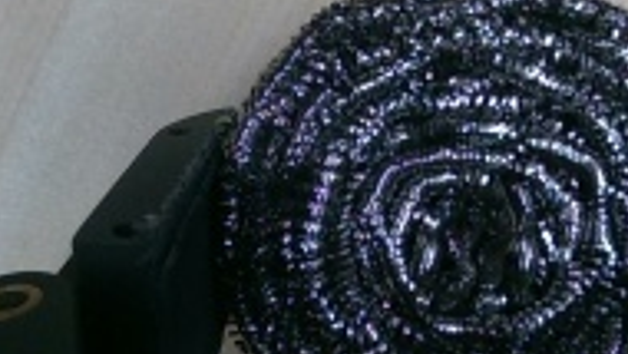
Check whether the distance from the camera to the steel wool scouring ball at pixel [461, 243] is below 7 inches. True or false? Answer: true
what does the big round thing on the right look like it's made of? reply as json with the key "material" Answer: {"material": "metal"}
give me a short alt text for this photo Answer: close-up of a round metal scourer next to a black gripper finger.
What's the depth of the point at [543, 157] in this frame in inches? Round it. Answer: 3 inches
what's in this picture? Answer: a shiny, coiled metal scouring pad fills much of the view on a pale surface, with a black gripper part beside it on the left.
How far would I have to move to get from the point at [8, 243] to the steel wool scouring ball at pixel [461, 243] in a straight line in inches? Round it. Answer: 3 inches
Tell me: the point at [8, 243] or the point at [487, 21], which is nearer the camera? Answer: the point at [487, 21]
